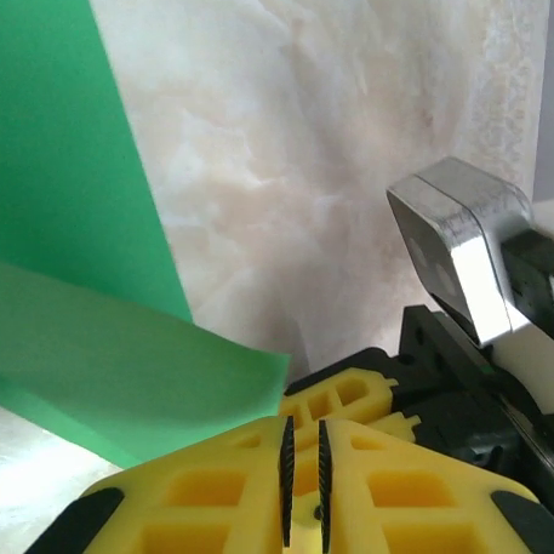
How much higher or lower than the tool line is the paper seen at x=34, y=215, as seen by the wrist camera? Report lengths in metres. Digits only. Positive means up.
+0.038
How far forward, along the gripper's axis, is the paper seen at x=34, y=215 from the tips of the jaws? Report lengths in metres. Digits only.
0.024
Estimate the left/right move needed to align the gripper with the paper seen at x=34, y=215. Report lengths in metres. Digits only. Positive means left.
+0.057
